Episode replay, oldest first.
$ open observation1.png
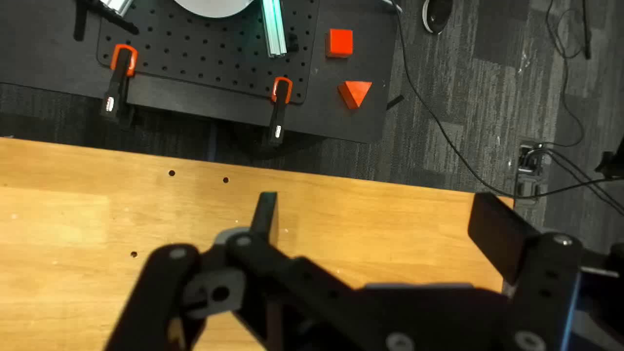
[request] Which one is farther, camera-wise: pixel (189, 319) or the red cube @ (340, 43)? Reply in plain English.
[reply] That's the red cube @ (340, 43).
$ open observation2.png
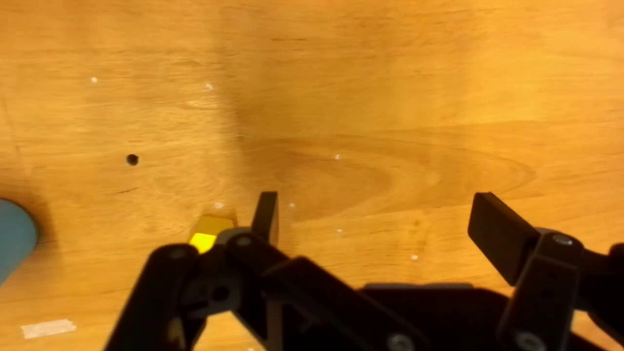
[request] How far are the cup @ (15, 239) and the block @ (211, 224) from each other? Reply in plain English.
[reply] Roughly 0.135 m.
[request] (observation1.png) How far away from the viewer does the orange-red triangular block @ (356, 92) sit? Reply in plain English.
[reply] Estimated at 0.567 m.
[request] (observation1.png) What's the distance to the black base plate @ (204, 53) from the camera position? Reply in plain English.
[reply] Approximately 0.530 m.
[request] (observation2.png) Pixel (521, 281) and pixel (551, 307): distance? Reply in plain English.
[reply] Looks like 0.010 m.
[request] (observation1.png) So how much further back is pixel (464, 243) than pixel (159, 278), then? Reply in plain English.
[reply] Pixel (464, 243) is 0.578 m farther back.
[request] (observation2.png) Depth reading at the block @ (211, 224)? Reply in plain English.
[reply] The depth is 0.294 m.
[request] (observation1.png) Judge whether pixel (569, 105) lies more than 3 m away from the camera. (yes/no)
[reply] no
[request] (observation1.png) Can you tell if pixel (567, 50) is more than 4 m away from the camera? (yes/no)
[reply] no
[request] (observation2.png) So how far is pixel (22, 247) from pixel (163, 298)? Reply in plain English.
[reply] ~0.249 m
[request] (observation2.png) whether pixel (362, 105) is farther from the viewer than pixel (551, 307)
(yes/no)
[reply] yes
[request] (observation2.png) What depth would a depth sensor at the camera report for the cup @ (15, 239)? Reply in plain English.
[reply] 0.256 m or so.
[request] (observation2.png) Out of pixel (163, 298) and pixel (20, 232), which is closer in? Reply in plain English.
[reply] Pixel (163, 298) is closest.
